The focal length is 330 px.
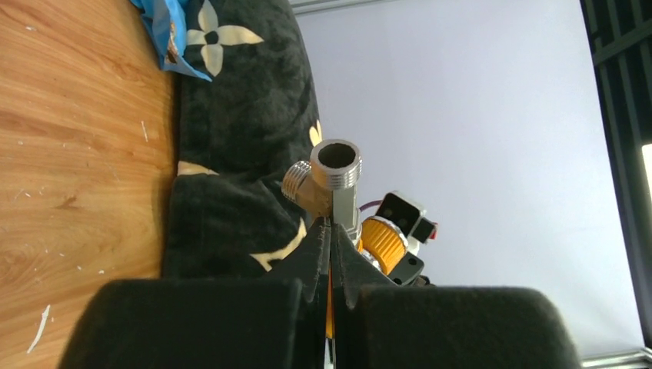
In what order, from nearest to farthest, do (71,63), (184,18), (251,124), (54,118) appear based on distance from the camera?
(54,118), (71,63), (251,124), (184,18)

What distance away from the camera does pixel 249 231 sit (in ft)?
1.43

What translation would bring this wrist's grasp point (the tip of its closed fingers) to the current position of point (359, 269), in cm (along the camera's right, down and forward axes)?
(0.8, 0.4, -5.9)

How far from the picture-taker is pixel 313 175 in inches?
5.44

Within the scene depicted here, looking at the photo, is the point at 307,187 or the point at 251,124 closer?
the point at 307,187

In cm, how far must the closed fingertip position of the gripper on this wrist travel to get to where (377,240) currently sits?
15.3

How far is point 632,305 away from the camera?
826 mm

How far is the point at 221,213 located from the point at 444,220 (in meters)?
0.60

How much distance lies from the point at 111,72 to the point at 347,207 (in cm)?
37.1

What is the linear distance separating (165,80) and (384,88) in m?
0.55

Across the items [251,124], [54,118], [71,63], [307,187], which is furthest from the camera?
[251,124]

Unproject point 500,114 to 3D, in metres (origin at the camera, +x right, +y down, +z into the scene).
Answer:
(0.438, -0.189, 0.854)

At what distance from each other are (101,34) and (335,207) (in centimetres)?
38.7

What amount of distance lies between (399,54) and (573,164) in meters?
0.53

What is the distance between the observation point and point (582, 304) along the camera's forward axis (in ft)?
2.72

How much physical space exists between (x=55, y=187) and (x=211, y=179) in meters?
0.19

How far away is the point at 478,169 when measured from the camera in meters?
0.85

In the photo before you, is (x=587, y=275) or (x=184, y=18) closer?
(x=184, y=18)

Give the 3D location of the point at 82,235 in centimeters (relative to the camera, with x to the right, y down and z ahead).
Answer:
(-22.4, 4.3, 29.5)

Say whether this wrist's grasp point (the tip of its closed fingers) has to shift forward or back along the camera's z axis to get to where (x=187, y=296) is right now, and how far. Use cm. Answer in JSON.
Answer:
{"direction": "back", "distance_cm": 11.6}

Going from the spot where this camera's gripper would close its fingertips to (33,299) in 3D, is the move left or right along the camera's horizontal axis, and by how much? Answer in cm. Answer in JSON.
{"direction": "left", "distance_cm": 21.8}

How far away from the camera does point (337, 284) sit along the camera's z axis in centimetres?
8.0

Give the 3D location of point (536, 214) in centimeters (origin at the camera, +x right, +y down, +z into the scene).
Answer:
(52.2, 6.7, 84.1)

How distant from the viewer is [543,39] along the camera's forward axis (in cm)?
85.8

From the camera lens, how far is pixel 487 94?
857mm

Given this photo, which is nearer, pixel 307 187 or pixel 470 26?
pixel 307 187

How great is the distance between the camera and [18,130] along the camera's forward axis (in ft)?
0.82
